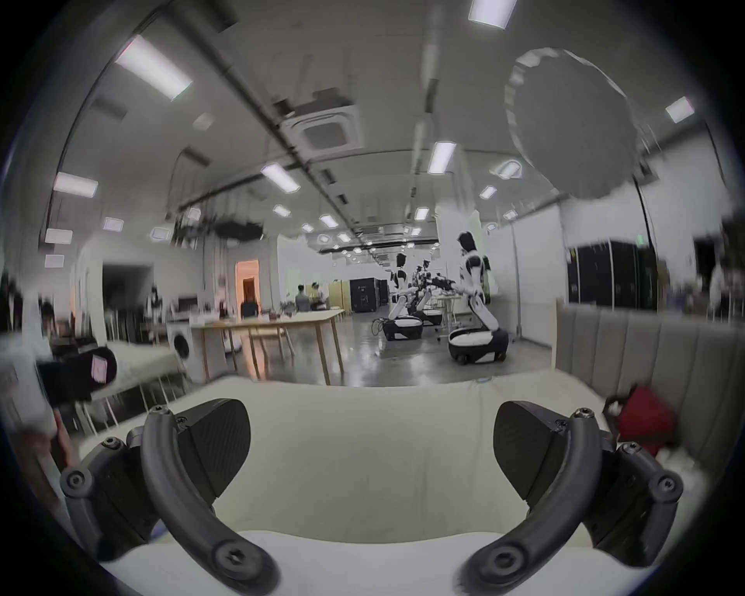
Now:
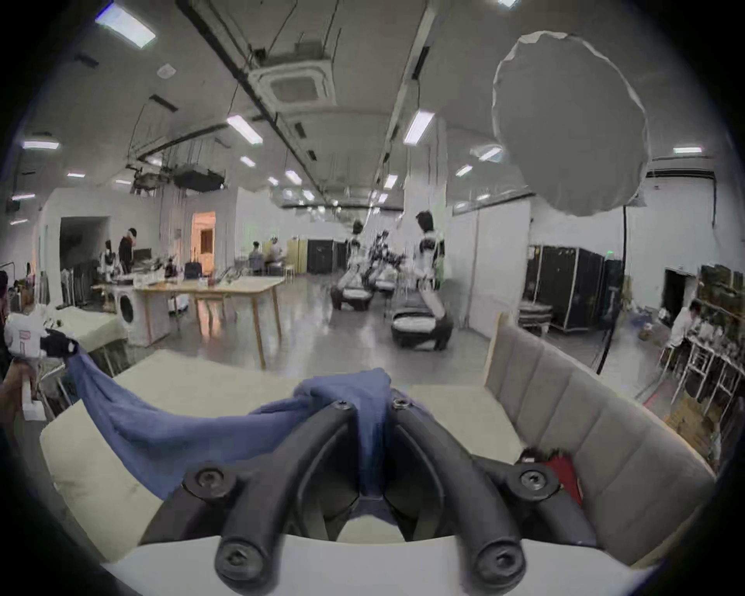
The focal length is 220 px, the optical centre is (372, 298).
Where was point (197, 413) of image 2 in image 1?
[284, 423]
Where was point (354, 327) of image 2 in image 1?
[410, 354]
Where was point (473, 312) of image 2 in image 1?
[524, 322]
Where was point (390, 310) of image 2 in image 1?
[443, 334]
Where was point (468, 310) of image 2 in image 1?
[519, 322]
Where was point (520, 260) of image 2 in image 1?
[560, 264]
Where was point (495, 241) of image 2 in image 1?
[533, 249]
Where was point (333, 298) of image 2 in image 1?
[386, 330]
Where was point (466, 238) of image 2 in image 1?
[506, 252]
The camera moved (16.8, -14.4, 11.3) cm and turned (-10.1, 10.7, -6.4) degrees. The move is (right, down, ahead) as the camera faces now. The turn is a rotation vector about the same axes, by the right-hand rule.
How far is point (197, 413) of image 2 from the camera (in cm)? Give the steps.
Match in image 1: (284, 423)
Lens distortion: too large to triangulate
Depth by eye ~ 62.0 cm
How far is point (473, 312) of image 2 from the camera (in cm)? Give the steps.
Match in image 1: (524, 322)
Lens distortion: too large to triangulate
Depth by eye ~ 300.7 cm
